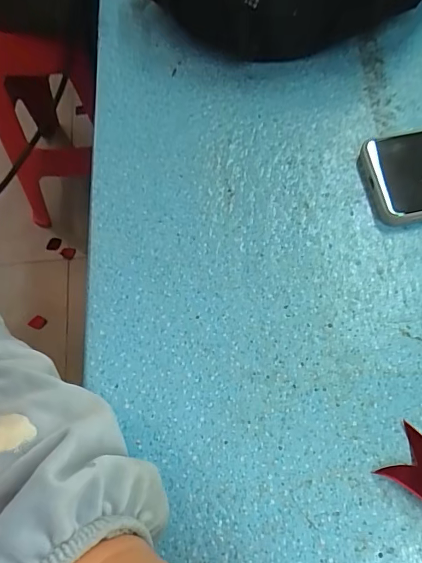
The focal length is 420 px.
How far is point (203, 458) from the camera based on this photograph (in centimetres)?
25.1

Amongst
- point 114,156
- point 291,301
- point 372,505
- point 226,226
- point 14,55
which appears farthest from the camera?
point 14,55

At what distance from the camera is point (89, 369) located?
11.32 inches

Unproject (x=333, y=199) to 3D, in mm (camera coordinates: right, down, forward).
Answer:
(97, -59, 341)

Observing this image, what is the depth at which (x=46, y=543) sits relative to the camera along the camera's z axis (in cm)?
14.6

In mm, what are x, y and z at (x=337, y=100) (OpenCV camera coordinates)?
(109, -145, 386)

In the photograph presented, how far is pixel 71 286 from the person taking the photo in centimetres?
121.4

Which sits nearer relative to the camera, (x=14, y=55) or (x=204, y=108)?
(x=204, y=108)

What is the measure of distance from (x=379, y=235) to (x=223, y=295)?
0.13m

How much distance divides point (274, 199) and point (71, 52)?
0.62 metres

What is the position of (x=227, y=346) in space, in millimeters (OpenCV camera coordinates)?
(12, 48, 288)

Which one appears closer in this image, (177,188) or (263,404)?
(263,404)

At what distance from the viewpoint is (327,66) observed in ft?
1.34

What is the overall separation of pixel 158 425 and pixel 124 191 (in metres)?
0.19

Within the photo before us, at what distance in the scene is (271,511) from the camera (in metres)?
0.23

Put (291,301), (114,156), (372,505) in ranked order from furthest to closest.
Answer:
(114,156) > (291,301) > (372,505)

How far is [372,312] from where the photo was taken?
0.29 meters

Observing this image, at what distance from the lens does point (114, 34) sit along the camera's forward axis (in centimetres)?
43.7

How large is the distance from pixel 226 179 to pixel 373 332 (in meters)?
0.17

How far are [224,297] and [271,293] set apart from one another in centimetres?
3.5

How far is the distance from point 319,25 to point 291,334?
1.210 ft

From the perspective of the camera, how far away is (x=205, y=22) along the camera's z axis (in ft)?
1.85

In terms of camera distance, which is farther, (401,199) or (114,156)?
(114,156)
